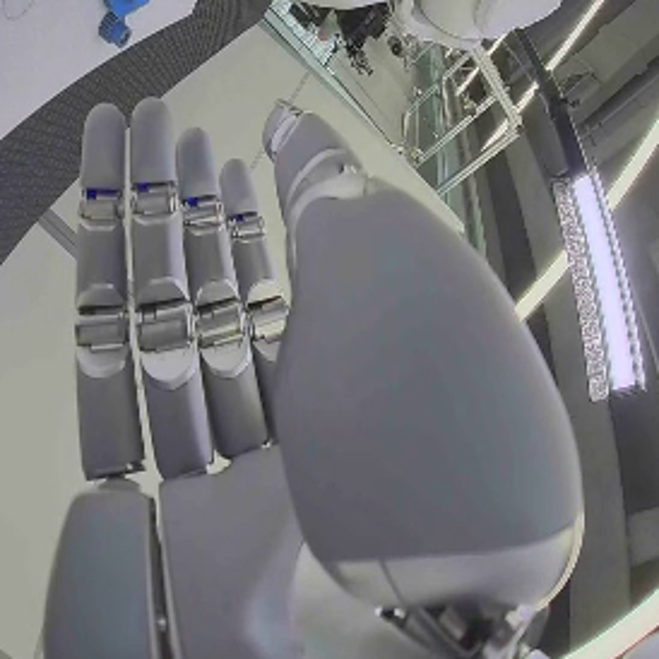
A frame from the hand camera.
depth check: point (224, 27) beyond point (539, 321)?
no
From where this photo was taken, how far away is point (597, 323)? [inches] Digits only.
20.2
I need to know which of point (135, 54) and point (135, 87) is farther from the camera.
point (135, 87)
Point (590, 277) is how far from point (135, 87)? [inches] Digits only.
32.1
